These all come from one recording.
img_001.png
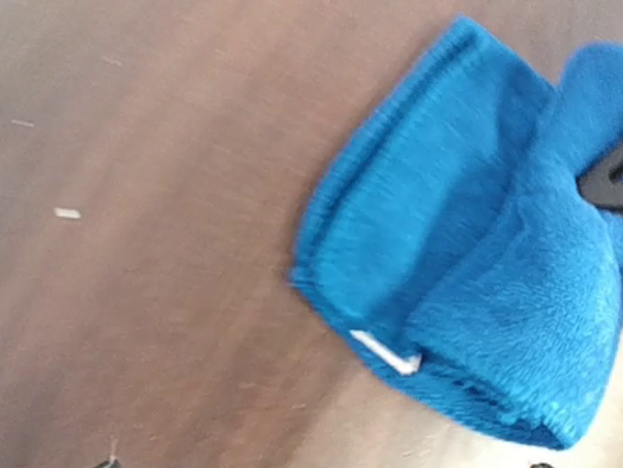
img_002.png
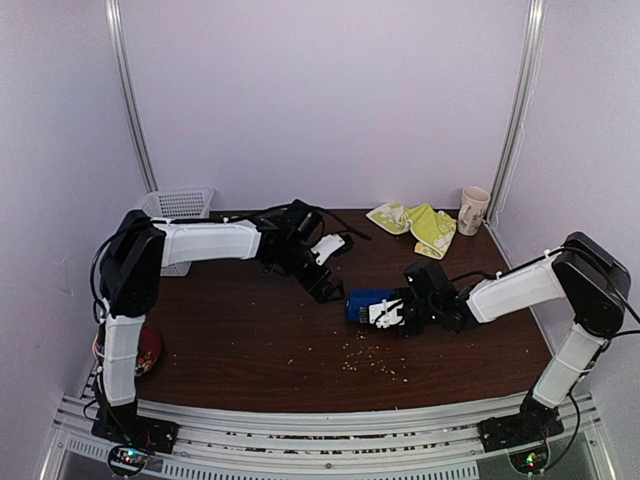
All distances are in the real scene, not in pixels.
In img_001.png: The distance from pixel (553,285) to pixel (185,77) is 7 inches.
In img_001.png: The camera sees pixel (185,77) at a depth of 8 inches.
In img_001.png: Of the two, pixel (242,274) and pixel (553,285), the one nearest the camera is pixel (553,285).
